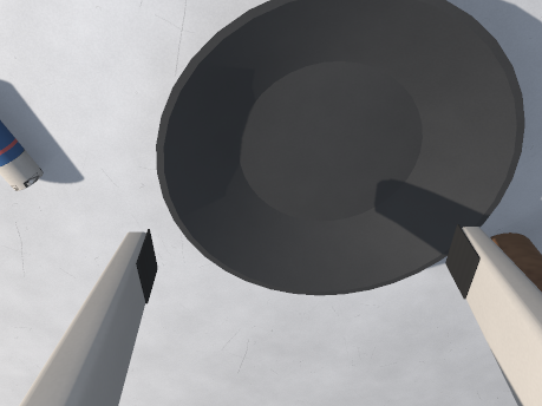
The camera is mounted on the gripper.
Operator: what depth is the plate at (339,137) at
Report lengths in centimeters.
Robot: Roughly 18.4 centimeters
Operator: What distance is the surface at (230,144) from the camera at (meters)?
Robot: Roughly 0.182 meters
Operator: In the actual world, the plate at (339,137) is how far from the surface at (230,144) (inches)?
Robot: Roughly 1.9 inches
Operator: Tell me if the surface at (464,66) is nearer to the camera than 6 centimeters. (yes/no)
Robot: No
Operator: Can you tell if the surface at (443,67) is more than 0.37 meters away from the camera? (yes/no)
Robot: No
